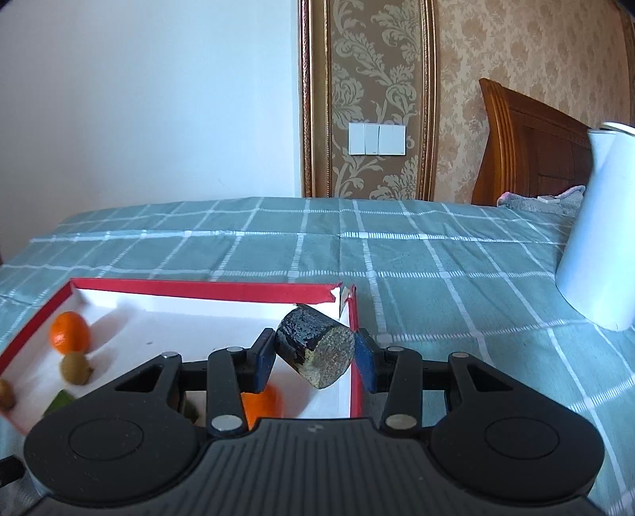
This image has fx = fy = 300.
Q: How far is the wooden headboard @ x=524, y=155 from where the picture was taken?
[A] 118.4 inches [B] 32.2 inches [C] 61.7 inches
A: [B] 32.2 inches
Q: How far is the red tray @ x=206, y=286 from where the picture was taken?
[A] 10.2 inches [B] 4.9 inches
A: [A] 10.2 inches
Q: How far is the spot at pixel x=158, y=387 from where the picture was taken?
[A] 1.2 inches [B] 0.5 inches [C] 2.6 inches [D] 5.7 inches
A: [C] 2.6 inches
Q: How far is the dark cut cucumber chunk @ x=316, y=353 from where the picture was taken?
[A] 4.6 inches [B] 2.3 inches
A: [A] 4.6 inches
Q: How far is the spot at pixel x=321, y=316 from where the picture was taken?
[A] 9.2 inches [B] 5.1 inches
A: [B] 5.1 inches
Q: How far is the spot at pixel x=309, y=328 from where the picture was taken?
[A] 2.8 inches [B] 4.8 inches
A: [B] 4.8 inches
